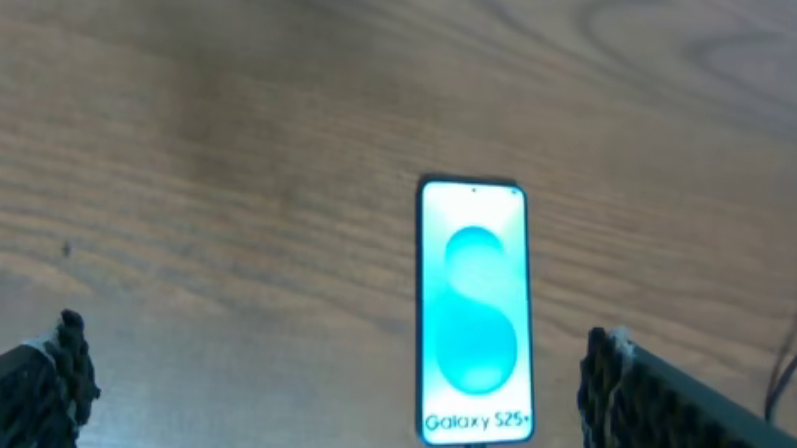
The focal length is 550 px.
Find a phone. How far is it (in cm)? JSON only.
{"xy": [475, 309], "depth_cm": 33.7}
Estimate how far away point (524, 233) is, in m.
0.35
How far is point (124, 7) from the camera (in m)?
0.32
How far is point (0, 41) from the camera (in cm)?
30.1
